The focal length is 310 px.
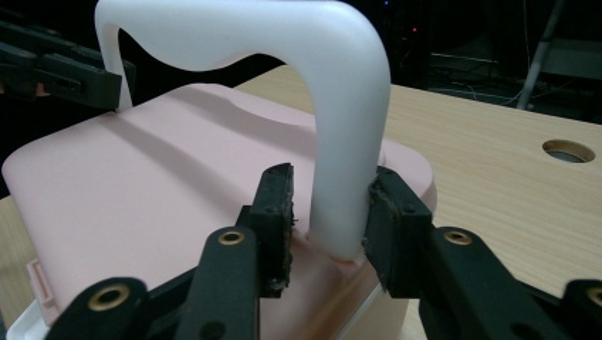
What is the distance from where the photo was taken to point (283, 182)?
8.5 centimetres

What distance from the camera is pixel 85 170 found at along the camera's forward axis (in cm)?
15.8

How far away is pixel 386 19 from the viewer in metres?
1.67

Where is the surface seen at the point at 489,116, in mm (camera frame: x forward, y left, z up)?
(445, -273, 77)

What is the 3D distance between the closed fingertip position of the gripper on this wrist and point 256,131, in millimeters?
81

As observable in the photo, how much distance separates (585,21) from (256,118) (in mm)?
1670

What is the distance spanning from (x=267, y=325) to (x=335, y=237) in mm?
30

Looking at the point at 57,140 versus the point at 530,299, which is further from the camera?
the point at 57,140

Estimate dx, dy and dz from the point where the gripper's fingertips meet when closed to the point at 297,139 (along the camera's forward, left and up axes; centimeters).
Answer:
(5.5, 1.1, 2.3)

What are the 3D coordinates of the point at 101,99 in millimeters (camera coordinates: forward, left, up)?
(191, 124, 44)

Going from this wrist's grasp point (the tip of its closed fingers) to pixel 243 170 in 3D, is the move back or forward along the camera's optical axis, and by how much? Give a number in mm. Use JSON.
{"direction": "forward", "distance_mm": 36}

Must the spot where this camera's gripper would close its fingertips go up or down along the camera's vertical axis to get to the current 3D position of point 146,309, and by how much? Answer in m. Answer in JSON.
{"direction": "down", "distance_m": 0.019}

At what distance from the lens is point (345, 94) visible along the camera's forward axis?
75 millimetres

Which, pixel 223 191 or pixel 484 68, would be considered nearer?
pixel 223 191

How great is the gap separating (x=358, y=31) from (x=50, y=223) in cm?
13.1

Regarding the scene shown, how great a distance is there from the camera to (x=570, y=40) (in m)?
1.25

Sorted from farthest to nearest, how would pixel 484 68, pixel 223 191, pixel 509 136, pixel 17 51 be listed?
pixel 484 68 → pixel 509 136 → pixel 17 51 → pixel 223 191

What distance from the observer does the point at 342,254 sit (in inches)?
3.61

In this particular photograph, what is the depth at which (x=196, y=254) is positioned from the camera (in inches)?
3.84

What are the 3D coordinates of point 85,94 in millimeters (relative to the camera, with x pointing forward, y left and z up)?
(189, 133, 47)

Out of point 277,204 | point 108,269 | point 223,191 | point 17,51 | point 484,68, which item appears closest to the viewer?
point 277,204

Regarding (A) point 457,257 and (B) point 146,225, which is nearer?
(A) point 457,257

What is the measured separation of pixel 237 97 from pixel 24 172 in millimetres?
128

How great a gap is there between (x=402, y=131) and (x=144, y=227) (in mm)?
390

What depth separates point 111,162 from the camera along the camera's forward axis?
6.41 inches

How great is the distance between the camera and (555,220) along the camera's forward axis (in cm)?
28.8

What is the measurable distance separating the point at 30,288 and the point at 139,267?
29.6 cm
